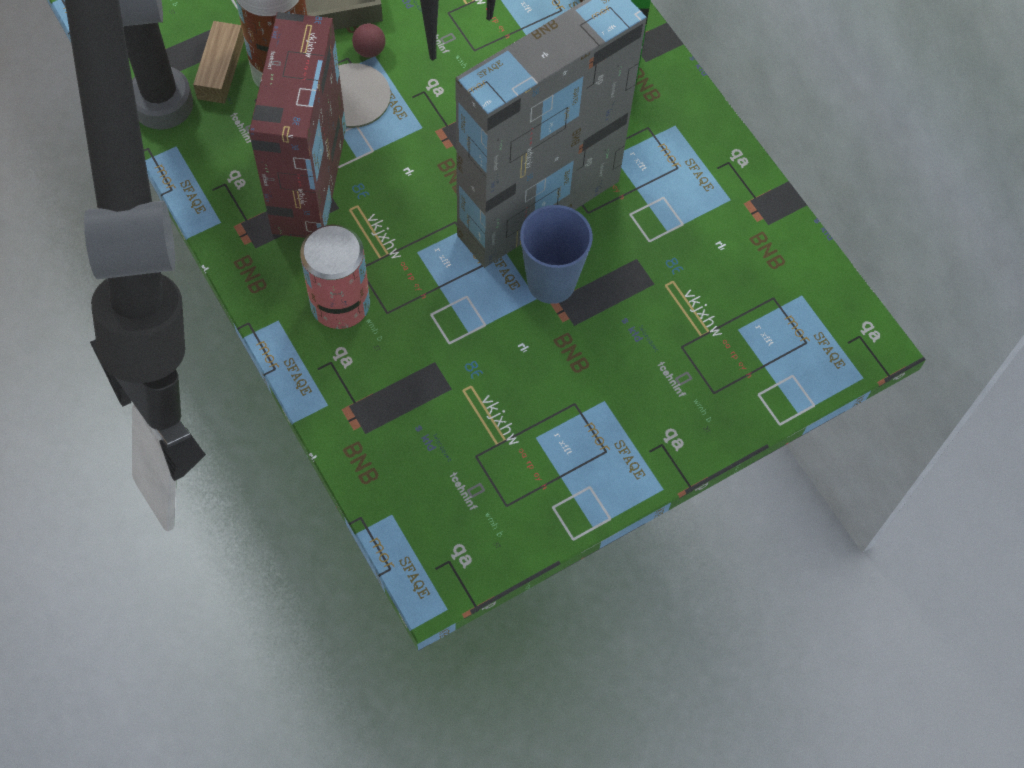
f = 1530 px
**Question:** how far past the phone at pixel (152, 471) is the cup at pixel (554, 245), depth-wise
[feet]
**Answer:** Something like 1.0ft.

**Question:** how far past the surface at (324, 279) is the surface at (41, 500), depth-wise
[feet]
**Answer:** Something like 3.2ft.

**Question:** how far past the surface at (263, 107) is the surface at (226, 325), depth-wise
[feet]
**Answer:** Something like 3.7ft.

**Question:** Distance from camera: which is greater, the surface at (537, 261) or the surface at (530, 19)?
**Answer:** The surface at (530, 19) is the farther one.

